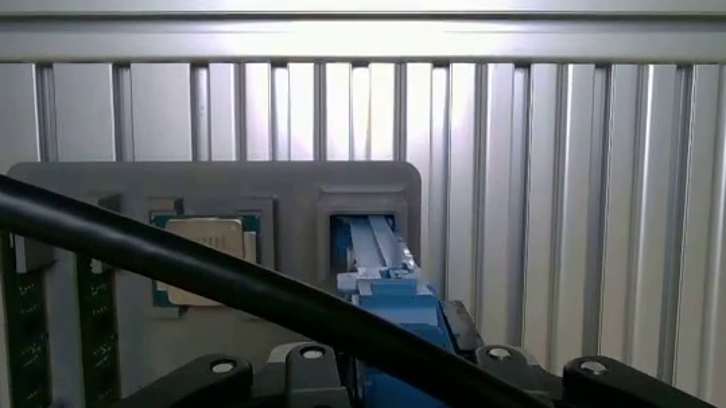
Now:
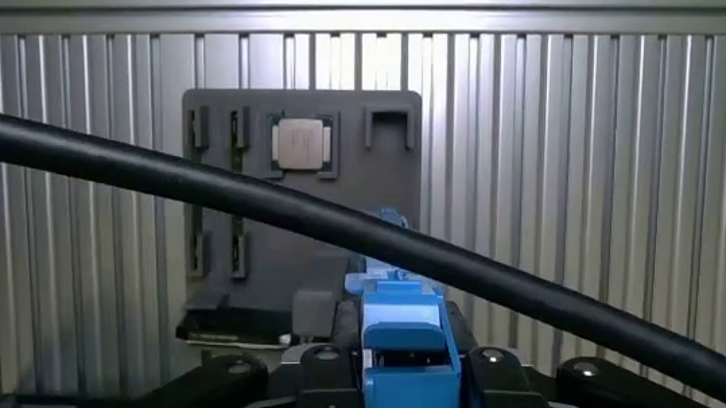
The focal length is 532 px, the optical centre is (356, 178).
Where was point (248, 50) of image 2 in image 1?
[131, 91]
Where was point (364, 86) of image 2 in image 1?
[329, 153]
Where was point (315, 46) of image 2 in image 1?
[245, 83]
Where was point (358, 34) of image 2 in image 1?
[318, 62]
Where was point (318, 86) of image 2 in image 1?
[251, 154]
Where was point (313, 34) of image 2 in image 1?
[240, 63]
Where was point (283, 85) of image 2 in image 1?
[192, 152]
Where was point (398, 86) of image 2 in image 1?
[387, 153]
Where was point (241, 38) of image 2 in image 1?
[119, 70]
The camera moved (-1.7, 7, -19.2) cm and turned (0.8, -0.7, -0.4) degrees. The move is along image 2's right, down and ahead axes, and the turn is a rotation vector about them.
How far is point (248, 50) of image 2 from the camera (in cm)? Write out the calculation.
Same point in image 1: (131, 91)
Lens distortion: small
Without the rotation = (131, 91) rotated by (-0.8, 0.7, 0.4) degrees = (140, 97)
Disparity in x = 140 - 248 = -108 px
Pixels from centre = 140 - 356 = -216 px
Depth = (focal length * move right - pixels from centre * move ahead) / disparity = (532 * (-1.7) - (-216) * (-19.2)) / (-108) = (-904.4 - 4147.2) / (-108) = -5051.6 / (-108) = 46.8 cm
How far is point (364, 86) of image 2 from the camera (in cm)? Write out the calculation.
Same point in image 1: (329, 153)
Lens distortion: small
Without the rotation = (329, 153) rotated by (-0.8, 0.7, 0.4) degrees = (336, 160)
Disparity in y = 160 - 86 = 74 px
Pixels from centre = 160 - 178 = -18 px
Depth = (focal length * move down - pixels from centre * move ahead) / disparity = (532 * 7 - (-18) * (-19.2)) / 74 = (3724 - 345.6) / 74 = 3378.4 / 74 = 45.7 cm
